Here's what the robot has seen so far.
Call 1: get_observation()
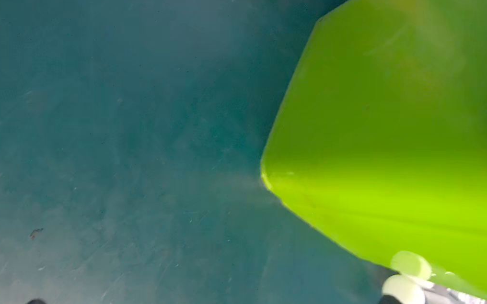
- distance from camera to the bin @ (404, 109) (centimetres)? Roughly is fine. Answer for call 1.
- 23 cm
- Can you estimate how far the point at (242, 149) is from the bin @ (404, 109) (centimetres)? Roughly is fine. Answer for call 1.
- 15 cm
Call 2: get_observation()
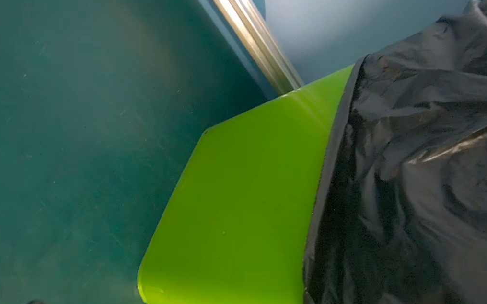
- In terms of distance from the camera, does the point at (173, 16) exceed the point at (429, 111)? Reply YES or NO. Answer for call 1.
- YES
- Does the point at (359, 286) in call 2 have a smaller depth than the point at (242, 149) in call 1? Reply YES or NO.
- YES
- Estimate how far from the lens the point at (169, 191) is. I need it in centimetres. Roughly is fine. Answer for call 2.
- 38 cm
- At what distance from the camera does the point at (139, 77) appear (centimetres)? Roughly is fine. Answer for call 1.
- 27 cm
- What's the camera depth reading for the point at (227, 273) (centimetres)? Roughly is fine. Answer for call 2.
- 26 cm
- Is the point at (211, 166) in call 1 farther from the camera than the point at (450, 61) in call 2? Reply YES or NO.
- YES
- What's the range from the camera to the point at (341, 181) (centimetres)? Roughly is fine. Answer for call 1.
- 26 cm
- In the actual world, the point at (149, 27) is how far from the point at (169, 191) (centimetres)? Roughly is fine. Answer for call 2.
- 20 cm
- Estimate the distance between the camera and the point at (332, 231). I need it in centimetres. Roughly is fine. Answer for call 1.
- 37 cm
